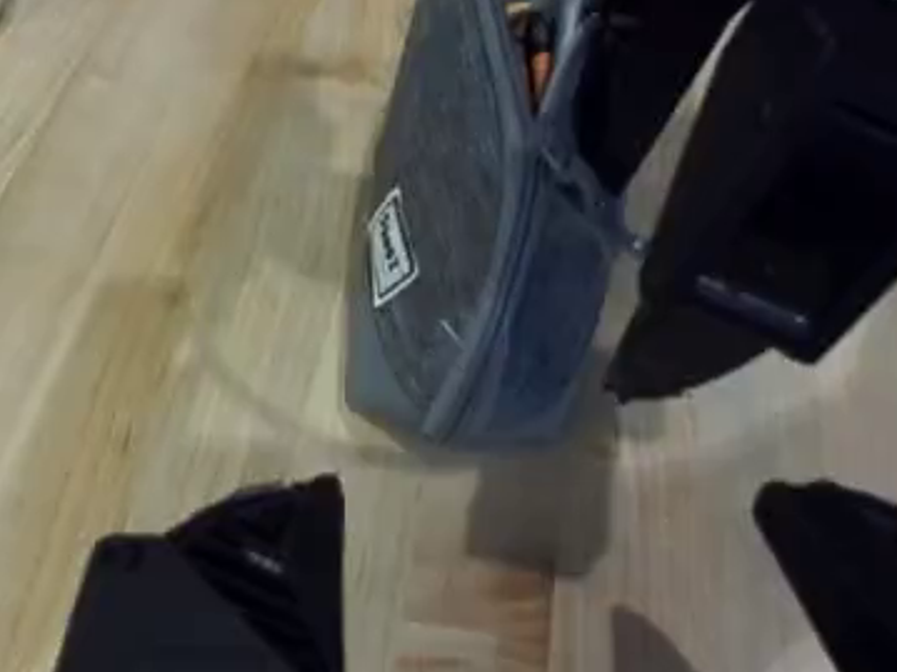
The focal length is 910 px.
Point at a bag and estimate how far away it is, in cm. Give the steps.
Location: (495, 236)
Edges: (456, 443), (524, 59)
Span in pixels = sqrt((524 - 456)**2 + (443 - 59)**2) = 390 px
Actual span ~ 11.4 cm
Depth = focal length * actual span / span in pixels = 910 * 11.4 / 390 = 26.6 cm
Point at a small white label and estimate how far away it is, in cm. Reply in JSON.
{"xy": [391, 256], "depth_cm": 29.9}
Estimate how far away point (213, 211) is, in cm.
36.0
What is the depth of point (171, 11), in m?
0.42
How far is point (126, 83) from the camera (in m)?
0.39
